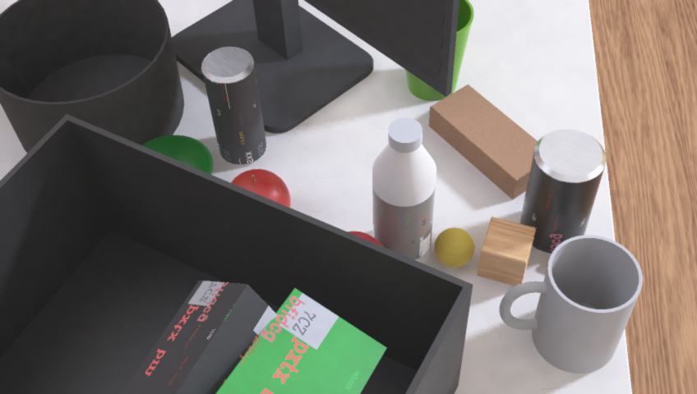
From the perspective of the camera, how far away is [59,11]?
3.432 feet

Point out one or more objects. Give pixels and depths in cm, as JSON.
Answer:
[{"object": "bottle", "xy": [404, 192], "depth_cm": 80.7}, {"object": "mug", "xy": [588, 285], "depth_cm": 84.6}]

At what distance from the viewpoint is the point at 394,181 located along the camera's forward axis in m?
0.80

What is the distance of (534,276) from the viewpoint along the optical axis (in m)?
0.90

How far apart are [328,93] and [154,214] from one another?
281mm

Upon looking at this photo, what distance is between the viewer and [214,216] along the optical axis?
0.81 m

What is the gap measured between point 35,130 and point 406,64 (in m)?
0.40

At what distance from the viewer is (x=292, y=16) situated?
104.3cm

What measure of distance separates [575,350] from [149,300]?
40.9cm

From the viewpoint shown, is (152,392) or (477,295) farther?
(477,295)

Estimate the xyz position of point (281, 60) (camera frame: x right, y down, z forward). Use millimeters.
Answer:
(-81, -165, 1086)

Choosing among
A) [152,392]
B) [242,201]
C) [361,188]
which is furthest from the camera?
[361,188]

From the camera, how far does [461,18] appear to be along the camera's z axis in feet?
3.32

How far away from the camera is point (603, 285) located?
834 millimetres

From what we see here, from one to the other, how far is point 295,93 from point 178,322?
441 mm

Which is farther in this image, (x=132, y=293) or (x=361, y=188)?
(x=361, y=188)

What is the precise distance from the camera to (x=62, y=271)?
89.3 centimetres

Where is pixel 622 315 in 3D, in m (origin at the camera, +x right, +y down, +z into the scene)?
(0.231, 0.100, 0.757)
